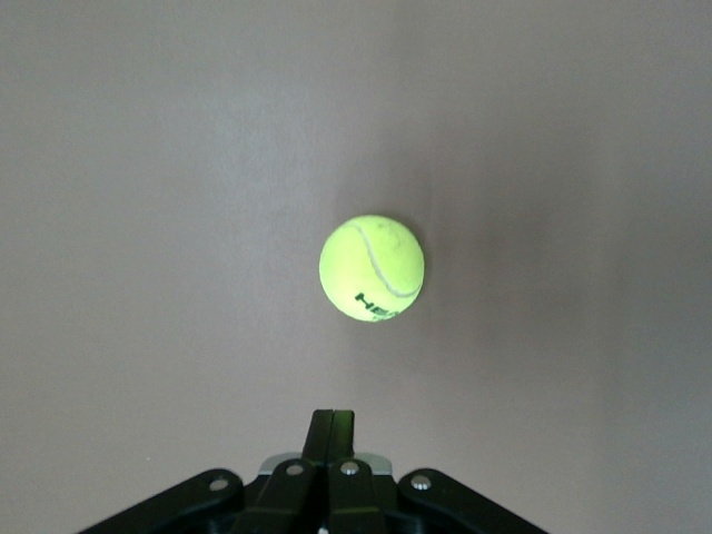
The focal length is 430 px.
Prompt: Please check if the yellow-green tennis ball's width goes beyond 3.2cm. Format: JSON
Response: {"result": true}

